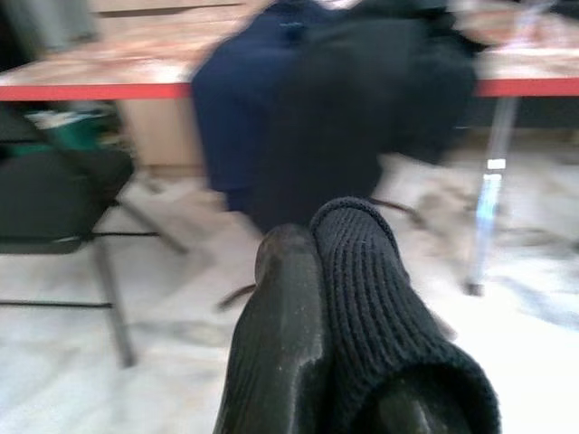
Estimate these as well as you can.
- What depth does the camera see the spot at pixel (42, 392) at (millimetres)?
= 936
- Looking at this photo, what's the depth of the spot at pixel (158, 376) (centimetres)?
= 92.6
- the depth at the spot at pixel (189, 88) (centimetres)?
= 51.8
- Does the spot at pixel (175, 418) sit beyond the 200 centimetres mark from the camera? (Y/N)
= N.
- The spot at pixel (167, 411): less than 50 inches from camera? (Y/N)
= Y.
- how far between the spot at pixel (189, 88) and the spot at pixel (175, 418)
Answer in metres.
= 0.732
